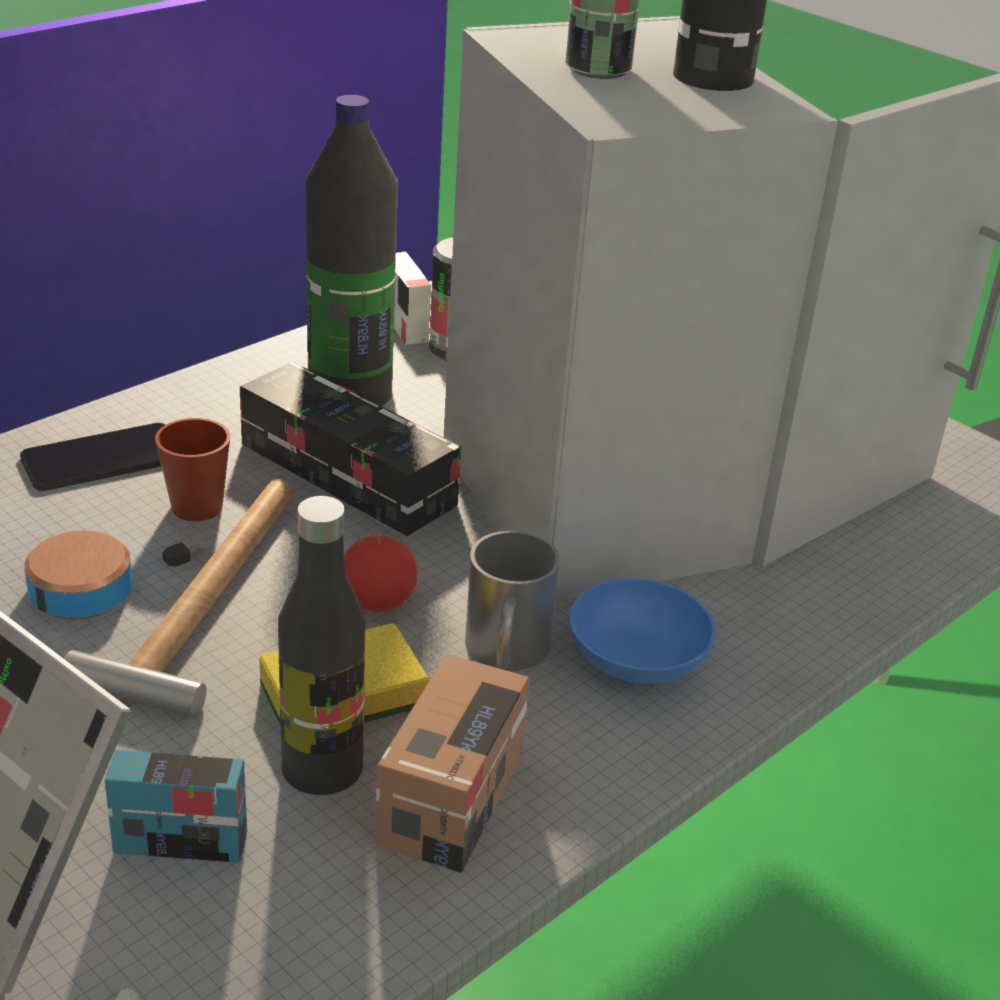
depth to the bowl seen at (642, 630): 1.3 metres
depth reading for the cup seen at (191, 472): 1.3 metres
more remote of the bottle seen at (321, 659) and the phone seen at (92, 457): the phone
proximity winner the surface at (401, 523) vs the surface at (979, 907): the surface at (401, 523)
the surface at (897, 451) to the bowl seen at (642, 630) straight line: 0.3 metres
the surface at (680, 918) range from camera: 2.1 metres
